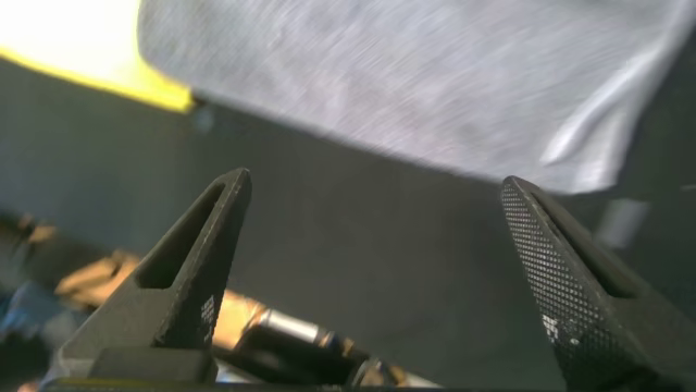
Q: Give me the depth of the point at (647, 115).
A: ~19.4 cm
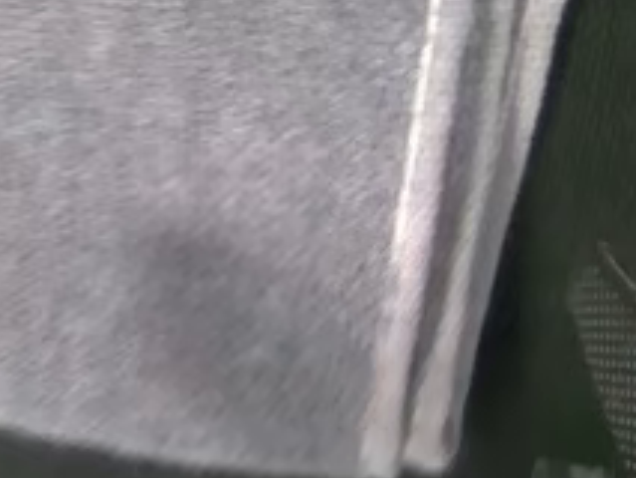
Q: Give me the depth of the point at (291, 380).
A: ~17.9 cm
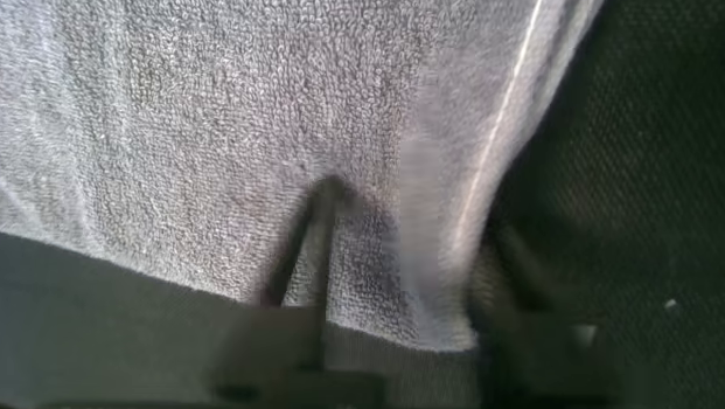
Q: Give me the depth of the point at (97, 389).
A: ~25.2 cm
